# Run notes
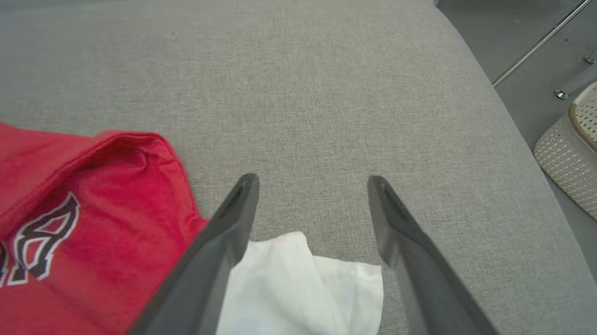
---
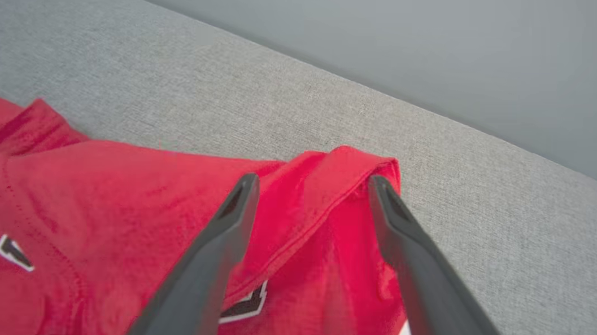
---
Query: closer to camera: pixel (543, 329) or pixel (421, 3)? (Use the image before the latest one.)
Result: pixel (543, 329)
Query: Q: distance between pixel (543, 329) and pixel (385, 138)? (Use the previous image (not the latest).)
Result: approx. 16.5 centimetres
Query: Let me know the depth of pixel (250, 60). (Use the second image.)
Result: approx. 24.1 centimetres
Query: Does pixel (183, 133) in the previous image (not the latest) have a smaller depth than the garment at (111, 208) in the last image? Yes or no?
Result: no
